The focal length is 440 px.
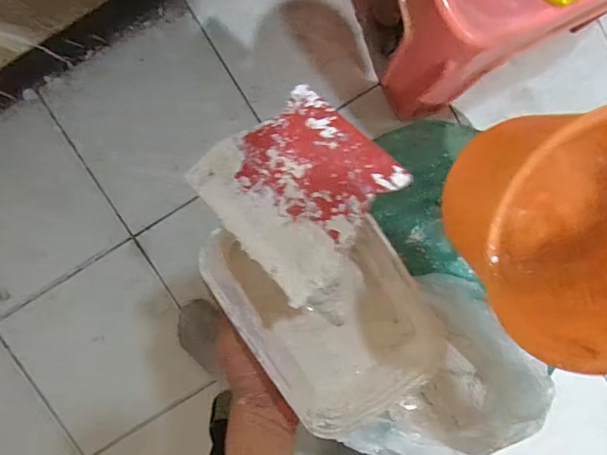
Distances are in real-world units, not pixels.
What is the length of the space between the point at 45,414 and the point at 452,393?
71.9 centimetres

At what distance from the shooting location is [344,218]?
0.918ft

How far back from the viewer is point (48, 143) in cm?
76.1

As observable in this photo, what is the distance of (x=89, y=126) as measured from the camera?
0.77 metres

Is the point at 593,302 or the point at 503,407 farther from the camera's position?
the point at 503,407

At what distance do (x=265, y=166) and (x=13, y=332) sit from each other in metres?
0.72

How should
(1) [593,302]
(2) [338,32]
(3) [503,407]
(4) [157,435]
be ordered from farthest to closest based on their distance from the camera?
(4) [157,435] → (2) [338,32] → (3) [503,407] → (1) [593,302]

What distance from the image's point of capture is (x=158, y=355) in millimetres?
803

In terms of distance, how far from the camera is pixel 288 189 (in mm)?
293

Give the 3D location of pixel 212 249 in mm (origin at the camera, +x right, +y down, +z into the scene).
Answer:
(-63, 15, 305)

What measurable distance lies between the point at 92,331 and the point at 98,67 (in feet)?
1.52

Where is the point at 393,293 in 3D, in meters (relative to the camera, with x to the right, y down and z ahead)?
(0.070, 0.051, 0.340)

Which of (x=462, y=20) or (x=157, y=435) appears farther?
(x=157, y=435)

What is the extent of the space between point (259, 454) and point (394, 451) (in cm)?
23.5

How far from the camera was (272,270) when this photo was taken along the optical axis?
0.913 feet

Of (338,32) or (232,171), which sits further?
(338,32)

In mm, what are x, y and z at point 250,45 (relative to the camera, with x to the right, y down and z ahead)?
(-91, -310, 751)

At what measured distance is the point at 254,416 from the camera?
12.84 inches

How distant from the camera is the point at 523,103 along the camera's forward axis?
76.2 centimetres

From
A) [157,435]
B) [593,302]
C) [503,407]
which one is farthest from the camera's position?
[157,435]

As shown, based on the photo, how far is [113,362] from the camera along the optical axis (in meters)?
0.80

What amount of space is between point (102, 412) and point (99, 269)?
10.39 inches

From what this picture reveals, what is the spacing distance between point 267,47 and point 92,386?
2.224 ft
